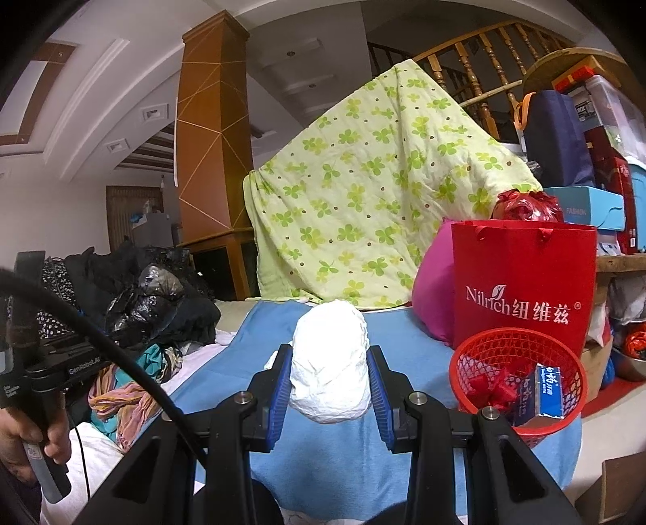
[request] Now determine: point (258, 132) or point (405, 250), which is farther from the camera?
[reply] Point (258, 132).
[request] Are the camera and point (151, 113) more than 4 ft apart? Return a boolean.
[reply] True
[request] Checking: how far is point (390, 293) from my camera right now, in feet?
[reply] 3.7 ft.
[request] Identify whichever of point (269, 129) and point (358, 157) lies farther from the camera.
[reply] Point (269, 129).
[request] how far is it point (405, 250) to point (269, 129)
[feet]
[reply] 12.3 ft.
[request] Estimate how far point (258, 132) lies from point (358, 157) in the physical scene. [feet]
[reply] 11.1 ft.
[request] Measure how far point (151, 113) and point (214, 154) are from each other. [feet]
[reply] 7.4 ft.
